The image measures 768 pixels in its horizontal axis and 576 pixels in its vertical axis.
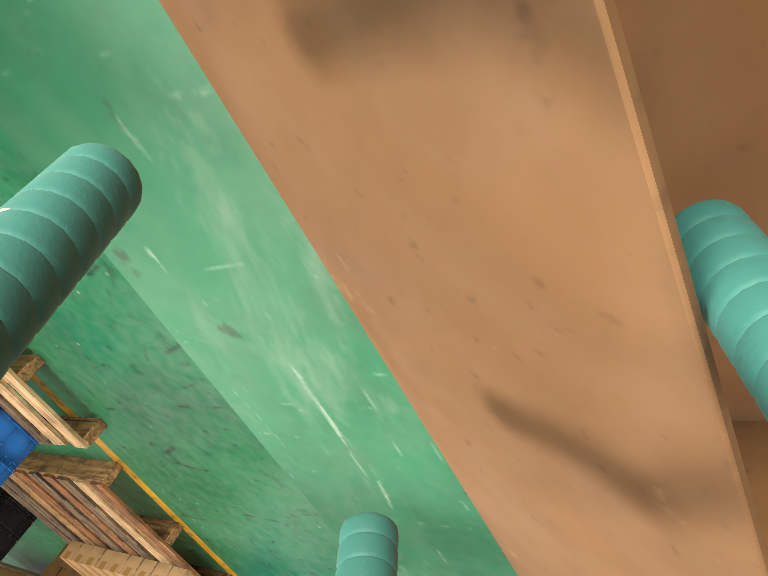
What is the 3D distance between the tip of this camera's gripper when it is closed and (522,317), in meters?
0.026

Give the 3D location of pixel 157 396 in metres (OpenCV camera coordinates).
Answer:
(-0.838, 0.402, 2.492)

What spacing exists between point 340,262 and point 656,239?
0.351 feet

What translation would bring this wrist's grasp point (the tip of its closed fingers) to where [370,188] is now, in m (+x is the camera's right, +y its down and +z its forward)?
(-0.004, -0.030, 0.011)

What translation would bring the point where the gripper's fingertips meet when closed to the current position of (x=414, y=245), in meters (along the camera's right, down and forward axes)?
(0.005, -0.019, 0.014)

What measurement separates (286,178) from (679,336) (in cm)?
10.7

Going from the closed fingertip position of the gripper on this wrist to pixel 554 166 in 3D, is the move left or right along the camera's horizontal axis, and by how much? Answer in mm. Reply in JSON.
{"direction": "right", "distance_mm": 23}

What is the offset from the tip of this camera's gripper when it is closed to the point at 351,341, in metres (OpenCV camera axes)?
(-0.020, 0.022, 0.265)

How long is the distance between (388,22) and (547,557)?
7.53 inches

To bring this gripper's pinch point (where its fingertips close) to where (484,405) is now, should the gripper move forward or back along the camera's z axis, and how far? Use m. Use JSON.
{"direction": "forward", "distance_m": 0.047}

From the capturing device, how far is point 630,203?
0.289ft

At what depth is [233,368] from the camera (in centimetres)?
47.5

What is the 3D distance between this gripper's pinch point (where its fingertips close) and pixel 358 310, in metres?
0.072

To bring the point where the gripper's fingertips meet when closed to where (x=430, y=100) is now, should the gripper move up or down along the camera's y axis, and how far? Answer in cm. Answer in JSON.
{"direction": "up", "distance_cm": 3.9}

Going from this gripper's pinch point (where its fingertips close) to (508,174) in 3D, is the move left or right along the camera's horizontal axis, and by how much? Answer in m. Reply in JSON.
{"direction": "right", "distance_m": 0.018}

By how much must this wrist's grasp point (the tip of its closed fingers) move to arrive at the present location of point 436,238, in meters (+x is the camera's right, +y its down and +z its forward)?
(0.009, -0.019, 0.004)

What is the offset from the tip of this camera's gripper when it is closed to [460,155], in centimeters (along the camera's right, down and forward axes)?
(1.1, -3.1, -2.1)

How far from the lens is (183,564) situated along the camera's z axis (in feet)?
11.223

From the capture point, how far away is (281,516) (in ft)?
9.146

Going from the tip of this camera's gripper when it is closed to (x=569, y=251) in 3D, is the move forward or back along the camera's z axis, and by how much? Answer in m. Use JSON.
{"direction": "back", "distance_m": 0.025}
